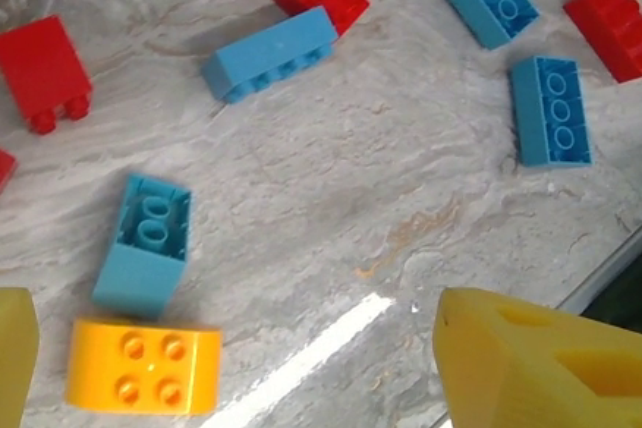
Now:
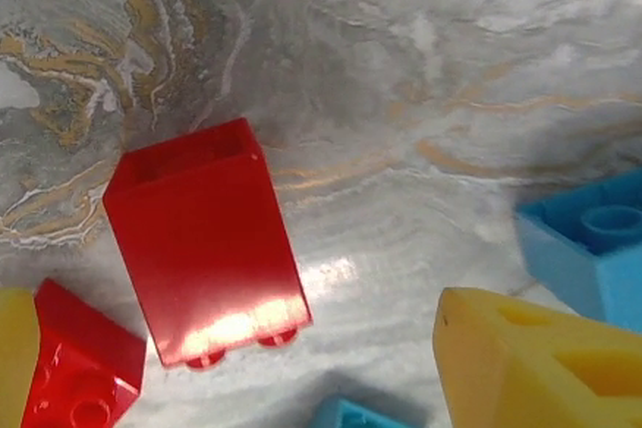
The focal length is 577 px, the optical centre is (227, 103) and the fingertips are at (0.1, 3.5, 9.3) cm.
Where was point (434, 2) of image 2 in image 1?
out of view
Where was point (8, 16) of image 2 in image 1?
out of view
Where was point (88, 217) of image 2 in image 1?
out of view
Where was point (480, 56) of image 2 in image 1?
[165, 1]
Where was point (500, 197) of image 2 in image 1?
[191, 65]
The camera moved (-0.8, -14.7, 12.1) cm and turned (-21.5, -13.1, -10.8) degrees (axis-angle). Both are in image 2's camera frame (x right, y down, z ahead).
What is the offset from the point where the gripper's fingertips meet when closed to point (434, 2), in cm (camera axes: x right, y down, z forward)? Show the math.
Match in image 1: out of view, so can't triangulate
Depth by eye ≈ 13.6 cm
Right of the camera = (x - centre x) · depth / focal length = (434 - 227) · 13.6 / 577 = 4.9 cm
Down from the camera = (y - centre y) · depth / focal length = (2 - 103) · 13.6 / 577 = -2.4 cm
Offset = (right, down, depth) - fingertips = (4.9, -2.4, 13.6) - (0.1, 3.5, 9.3) = (4.8, -5.9, 4.3) cm
Would the fingertips close on that exact spot? no
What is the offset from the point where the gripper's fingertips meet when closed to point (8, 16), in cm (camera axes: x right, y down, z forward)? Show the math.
Match in image 1: out of view, so can't triangulate
Depth by eye ≈ 13.1 cm
Right of the camera = (x - centre x) · depth / focal length = (8 - 227) · 13.1 / 577 = -5.0 cm
Down from the camera = (y - centre y) · depth / focal length = (16 - 103) · 13.1 / 577 = -2.0 cm
Offset = (right, down, depth) - fingertips = (-5.0, -2.0, 13.1) - (0.1, 3.5, 9.3) = (-5.1, -5.5, 3.8) cm
Would the fingertips close on that exact spot? no
